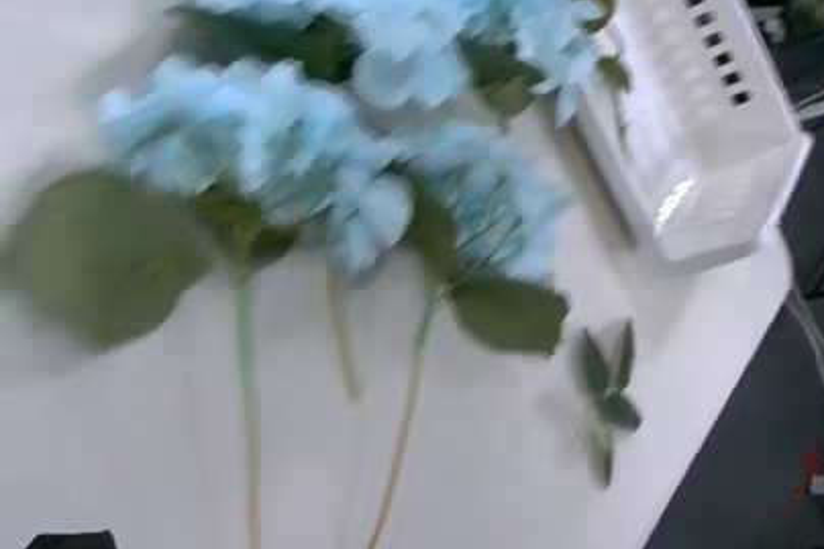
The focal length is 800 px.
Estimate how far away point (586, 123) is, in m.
0.726
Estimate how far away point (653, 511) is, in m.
0.685
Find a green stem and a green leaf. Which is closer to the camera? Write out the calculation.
Green stem: pixel (433, 303), depth ≈ 55.5 cm
Green leaf: pixel (103, 256), depth ≈ 38.0 cm
Depths: 38.0 < 55.5
Answer: green leaf
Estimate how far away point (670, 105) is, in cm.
91.0
